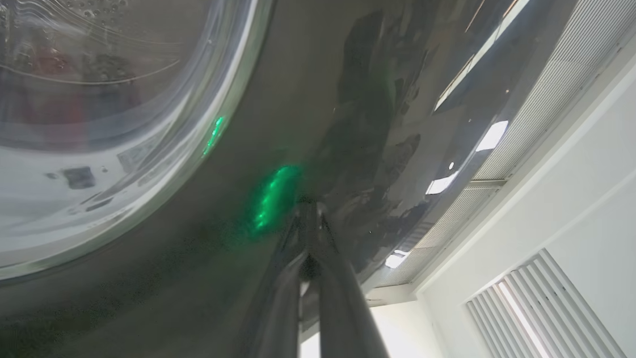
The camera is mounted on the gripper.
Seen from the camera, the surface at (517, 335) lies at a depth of 1.85 m.
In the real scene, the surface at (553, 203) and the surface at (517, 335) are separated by 0.90 m, point to point.
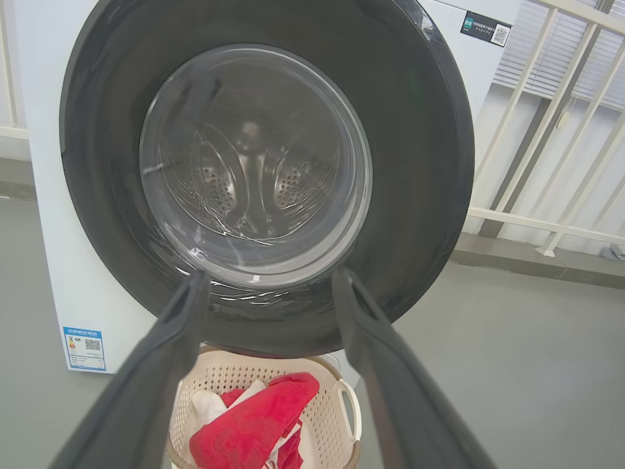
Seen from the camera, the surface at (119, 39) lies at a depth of 0.31 m.
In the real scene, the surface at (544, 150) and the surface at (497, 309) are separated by 0.72 m, point to point.
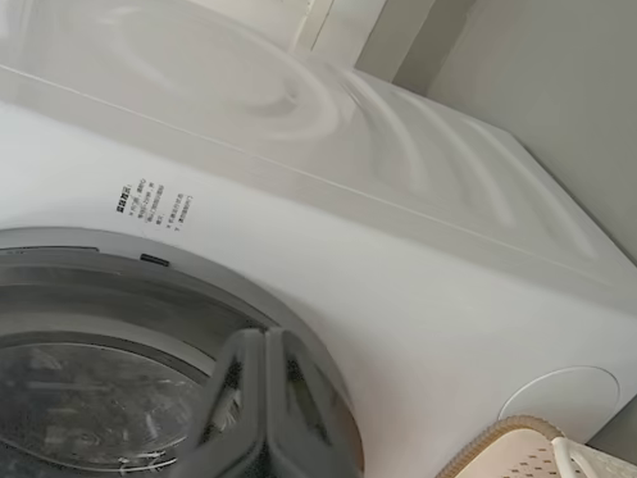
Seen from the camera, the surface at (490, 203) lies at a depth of 0.57 m.
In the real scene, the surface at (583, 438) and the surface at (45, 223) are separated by 0.49 m, point to point.
